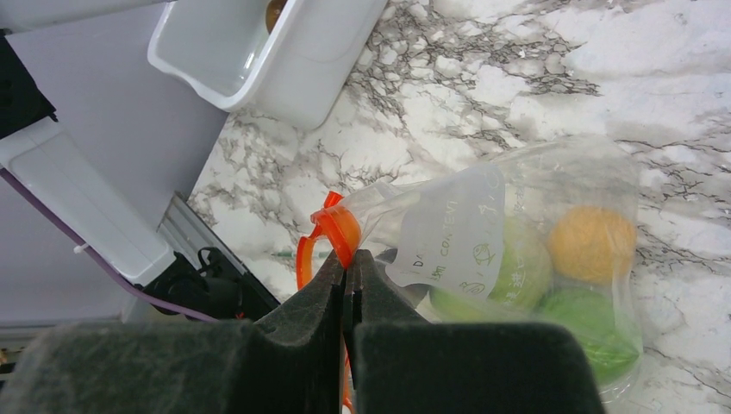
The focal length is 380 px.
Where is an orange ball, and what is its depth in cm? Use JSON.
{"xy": [592, 239], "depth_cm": 29.1}
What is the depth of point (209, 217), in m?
0.641
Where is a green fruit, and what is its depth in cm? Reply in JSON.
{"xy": [577, 308], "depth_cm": 27.5}
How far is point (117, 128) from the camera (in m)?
0.606
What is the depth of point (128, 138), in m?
0.624
